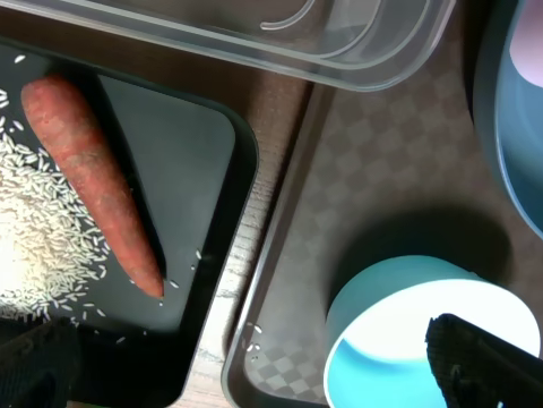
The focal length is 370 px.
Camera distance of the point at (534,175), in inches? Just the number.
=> 8.5
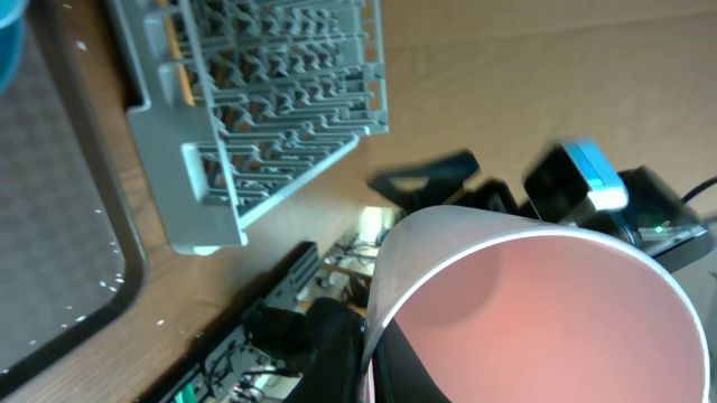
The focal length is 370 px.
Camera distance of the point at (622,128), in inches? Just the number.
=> 28.2
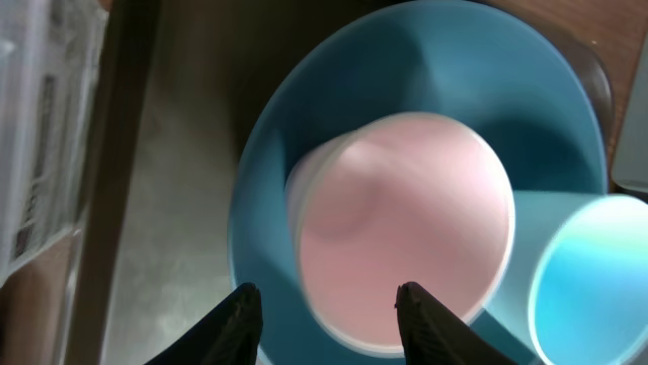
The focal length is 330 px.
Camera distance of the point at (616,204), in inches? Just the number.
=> 5.0
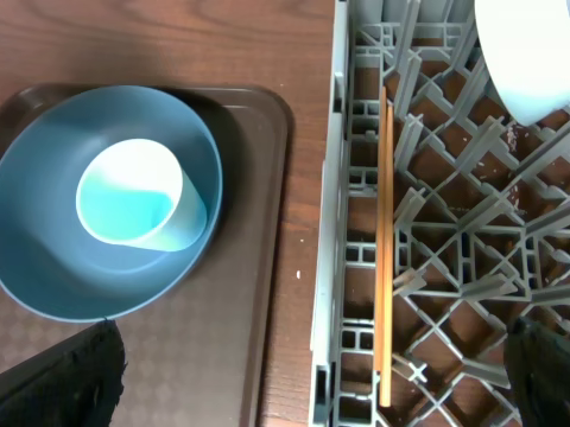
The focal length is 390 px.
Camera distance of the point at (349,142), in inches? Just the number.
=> 13.1
